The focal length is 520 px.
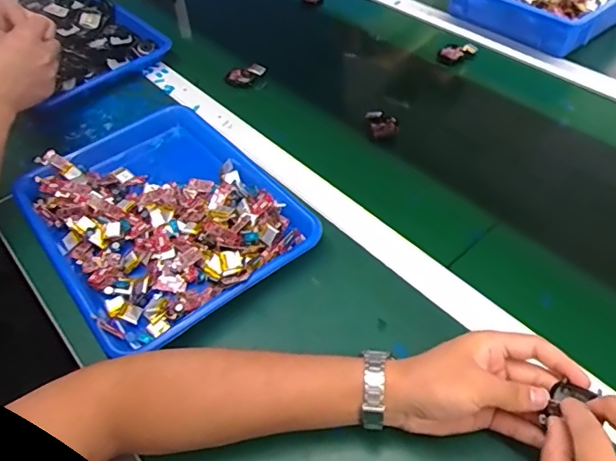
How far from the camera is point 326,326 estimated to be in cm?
50.5

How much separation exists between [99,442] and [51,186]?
1.181 feet

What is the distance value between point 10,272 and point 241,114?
0.39 metres

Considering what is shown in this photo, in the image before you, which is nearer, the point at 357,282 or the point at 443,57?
the point at 357,282

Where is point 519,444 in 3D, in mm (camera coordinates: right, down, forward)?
(162, 164, 397)

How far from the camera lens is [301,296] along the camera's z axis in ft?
1.71

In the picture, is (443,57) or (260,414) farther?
(443,57)

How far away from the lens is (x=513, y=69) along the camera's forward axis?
0.89 m

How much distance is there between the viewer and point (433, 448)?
41.3 centimetres

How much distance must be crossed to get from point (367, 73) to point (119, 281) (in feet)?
3.01

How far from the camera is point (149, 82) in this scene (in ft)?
2.64

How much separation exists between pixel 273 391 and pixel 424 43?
3.339ft

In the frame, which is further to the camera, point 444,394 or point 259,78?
point 259,78

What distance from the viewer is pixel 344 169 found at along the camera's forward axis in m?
0.64

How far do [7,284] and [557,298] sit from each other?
2.296 feet

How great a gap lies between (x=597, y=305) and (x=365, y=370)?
0.977ft

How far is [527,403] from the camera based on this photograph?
378 mm

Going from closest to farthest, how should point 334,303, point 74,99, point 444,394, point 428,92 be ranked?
point 444,394, point 334,303, point 74,99, point 428,92

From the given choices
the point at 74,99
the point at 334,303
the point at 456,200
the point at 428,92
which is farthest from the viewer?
the point at 428,92

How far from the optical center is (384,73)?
1269 millimetres

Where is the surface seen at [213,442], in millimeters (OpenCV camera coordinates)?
(-75, 169, 412)

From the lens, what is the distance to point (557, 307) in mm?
552

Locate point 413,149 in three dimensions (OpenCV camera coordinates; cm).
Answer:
(30.6, -23.5, 150.6)
